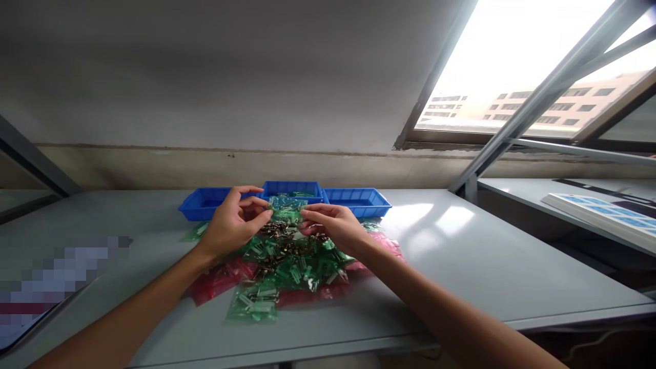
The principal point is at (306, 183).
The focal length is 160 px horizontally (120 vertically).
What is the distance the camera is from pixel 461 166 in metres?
0.58

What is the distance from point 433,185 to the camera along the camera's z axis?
1.998 ft

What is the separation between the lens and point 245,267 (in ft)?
0.81

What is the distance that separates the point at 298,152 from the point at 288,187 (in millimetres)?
152

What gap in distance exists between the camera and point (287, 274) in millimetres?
238

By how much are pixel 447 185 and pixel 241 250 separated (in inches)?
28.60

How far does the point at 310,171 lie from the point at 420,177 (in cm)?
40.6

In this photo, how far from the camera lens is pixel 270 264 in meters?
0.25

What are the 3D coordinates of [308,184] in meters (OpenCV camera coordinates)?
(0.005, 0.004, 0.455)

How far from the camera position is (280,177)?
1.823 feet

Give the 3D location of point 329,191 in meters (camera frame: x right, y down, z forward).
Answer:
(0.061, 0.031, 0.427)

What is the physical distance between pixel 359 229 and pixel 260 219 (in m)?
0.14

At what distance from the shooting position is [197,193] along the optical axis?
37.5 cm

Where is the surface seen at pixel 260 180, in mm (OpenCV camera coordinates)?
(-158, -11, 561)

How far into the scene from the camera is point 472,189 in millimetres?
516

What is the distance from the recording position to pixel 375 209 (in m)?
0.36

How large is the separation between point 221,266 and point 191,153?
0.42 metres

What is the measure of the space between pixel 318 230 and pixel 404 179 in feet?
1.59
